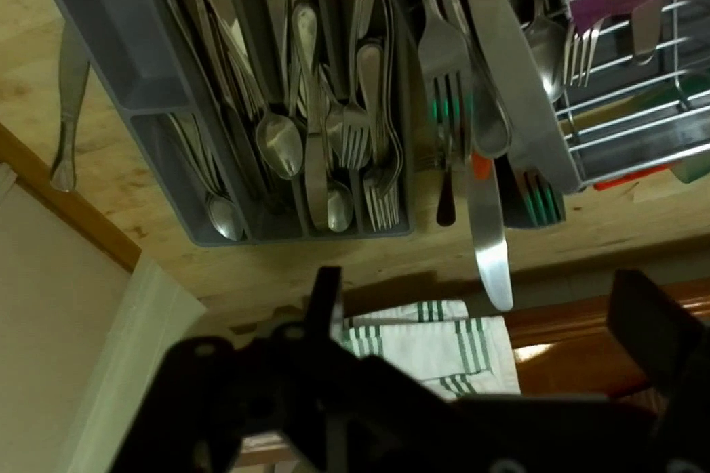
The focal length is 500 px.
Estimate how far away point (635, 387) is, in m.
0.592
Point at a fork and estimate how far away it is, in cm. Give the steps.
Position in the image: (444, 53)
Endpoints: (423, 72), (470, 64)
Size in pixels = √((470 − 423)² + (72 − 64)²) = 48 px
Real size ≈ 2.5 cm
Depth = focal length × real size ÷ size in pixels = 500 × 2.5 ÷ 48 = 26.0 cm
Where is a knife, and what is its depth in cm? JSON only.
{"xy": [73, 85], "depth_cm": 46.5}
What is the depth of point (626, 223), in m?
0.611
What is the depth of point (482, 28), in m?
0.255
